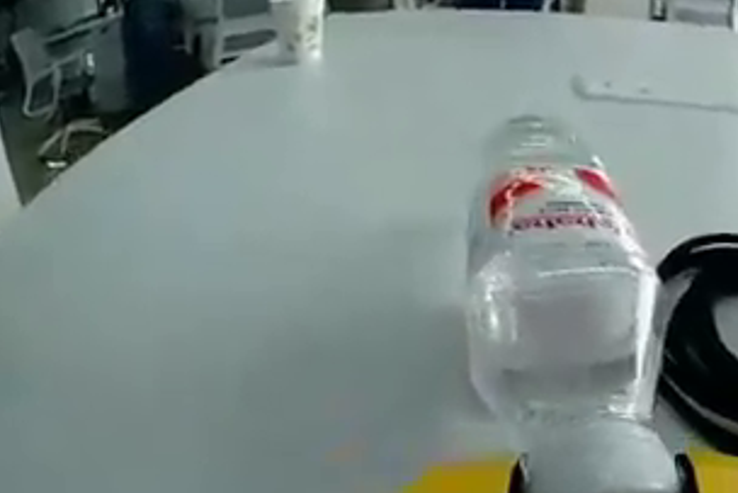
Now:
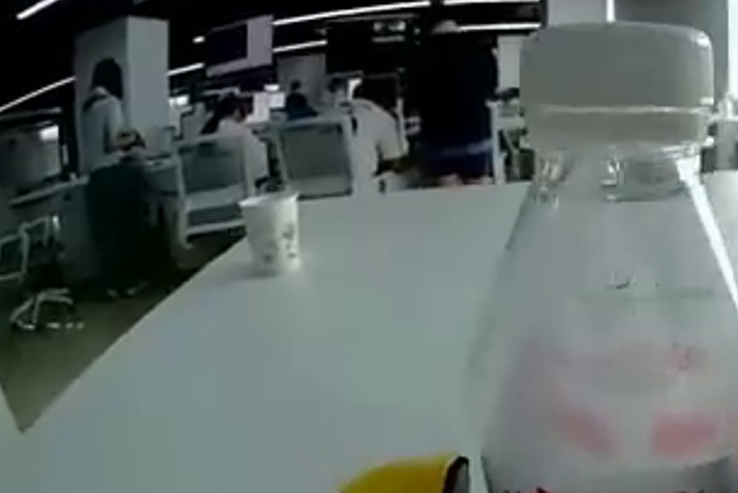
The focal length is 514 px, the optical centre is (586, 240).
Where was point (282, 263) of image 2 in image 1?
[304, 53]
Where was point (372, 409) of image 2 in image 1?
[350, 152]
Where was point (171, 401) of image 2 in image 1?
[178, 152]
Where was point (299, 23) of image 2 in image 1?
out of view
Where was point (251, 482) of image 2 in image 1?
[229, 199]
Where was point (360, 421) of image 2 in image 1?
[337, 159]
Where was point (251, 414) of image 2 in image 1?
[245, 155]
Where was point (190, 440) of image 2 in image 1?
[187, 176]
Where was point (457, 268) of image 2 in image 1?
[464, 64]
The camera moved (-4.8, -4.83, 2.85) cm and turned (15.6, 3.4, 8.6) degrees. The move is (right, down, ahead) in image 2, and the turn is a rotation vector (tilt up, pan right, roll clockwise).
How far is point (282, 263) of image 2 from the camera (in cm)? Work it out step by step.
In image 1: (304, 53)
Lens distortion: too large to triangulate
Depth by eye ≈ 48.8 cm
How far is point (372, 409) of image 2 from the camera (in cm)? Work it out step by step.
In image 1: (350, 152)
Lens distortion: too large to triangulate
Depth by eye ≈ 26.9 cm
